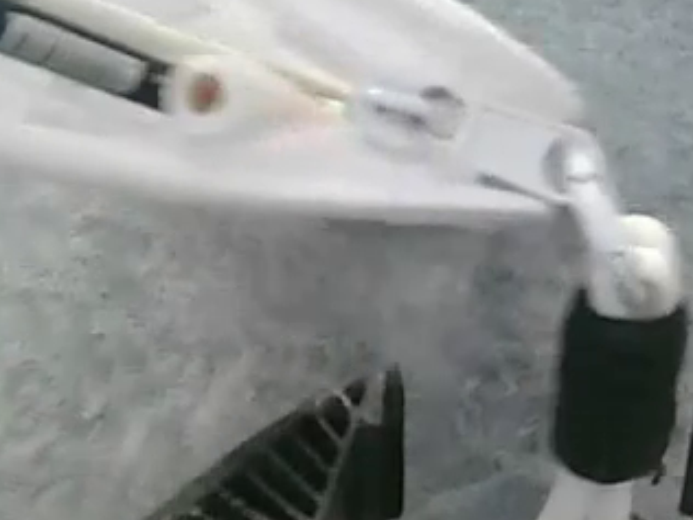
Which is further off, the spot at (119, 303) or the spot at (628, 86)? The spot at (628, 86).
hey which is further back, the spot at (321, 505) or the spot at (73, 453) The spot at (73, 453).
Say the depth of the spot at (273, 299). Around 28.8 cm.
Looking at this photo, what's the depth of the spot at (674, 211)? Around 30.6 cm.
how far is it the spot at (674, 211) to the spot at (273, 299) Around 12.9 cm.
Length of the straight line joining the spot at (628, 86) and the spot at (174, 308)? Around 18.4 cm.
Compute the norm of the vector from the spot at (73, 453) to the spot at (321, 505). Around 16.8 cm.
